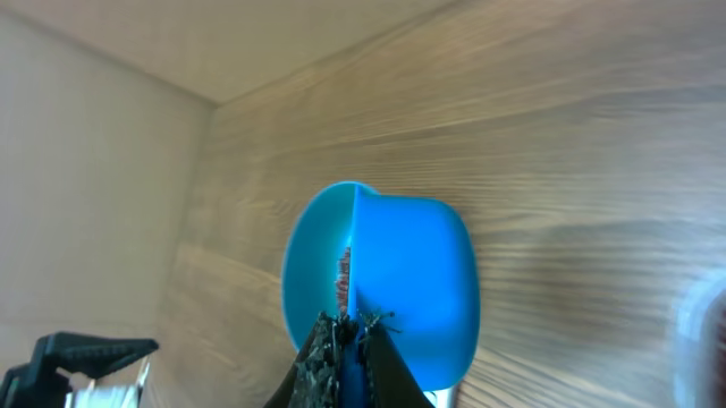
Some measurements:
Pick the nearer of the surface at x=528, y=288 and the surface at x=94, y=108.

surface at x=528, y=288

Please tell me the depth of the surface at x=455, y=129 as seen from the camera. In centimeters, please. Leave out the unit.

39.3

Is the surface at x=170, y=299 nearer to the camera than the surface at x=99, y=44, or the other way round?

surface at x=99, y=44

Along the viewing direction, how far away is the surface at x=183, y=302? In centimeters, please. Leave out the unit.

85.5

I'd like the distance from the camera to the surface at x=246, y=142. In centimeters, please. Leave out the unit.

79.2

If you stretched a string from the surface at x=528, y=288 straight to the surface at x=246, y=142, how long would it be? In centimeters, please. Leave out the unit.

65.3

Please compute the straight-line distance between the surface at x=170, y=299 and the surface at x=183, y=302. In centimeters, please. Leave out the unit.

9.5

